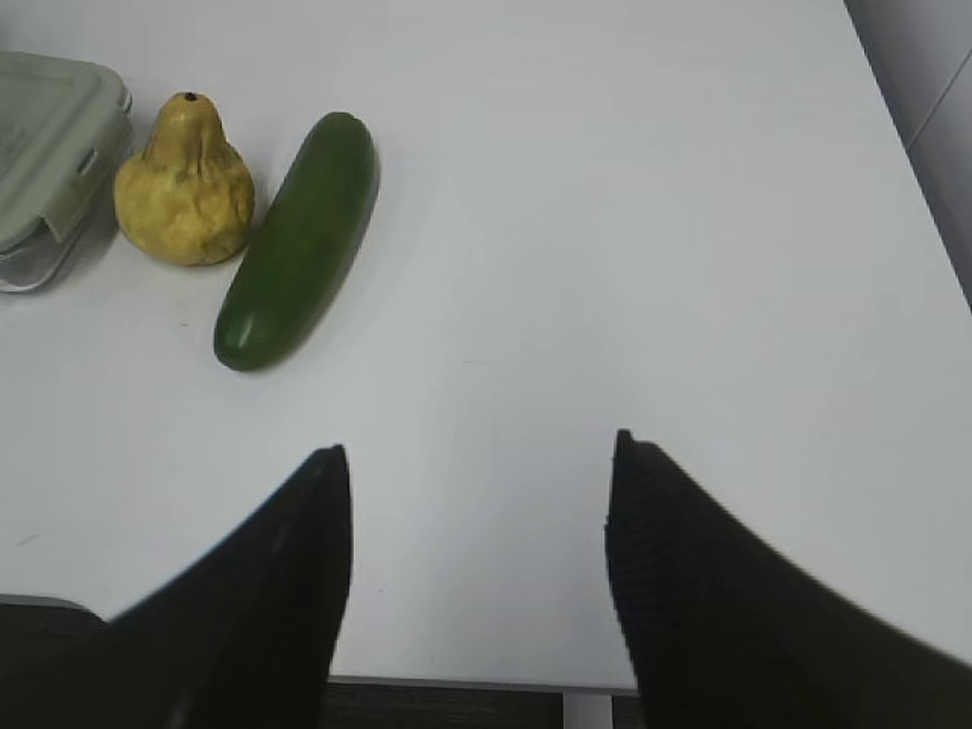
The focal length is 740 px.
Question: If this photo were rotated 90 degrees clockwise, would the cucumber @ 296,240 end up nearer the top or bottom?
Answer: top

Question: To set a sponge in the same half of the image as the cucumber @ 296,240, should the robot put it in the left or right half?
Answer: left

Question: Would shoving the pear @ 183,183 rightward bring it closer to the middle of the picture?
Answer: yes

